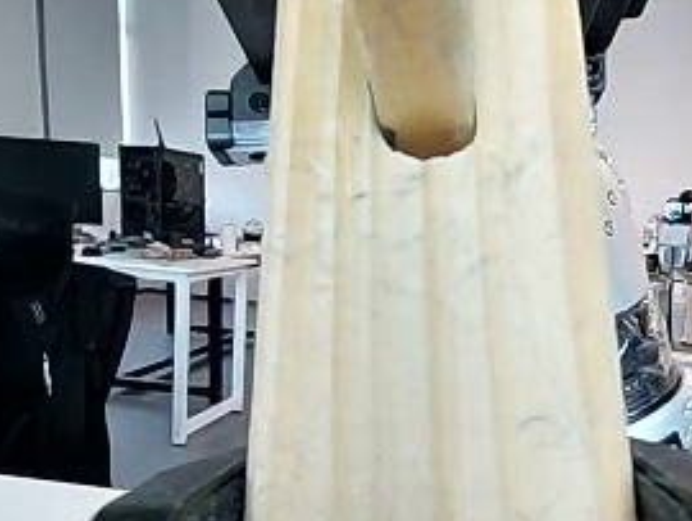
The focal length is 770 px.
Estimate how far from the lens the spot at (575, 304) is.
7.9 centimetres or so.

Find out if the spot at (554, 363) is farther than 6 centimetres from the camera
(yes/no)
yes

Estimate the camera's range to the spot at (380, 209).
It's roughly 8.6 centimetres from the lens.

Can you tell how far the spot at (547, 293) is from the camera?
Around 8.0 centimetres.

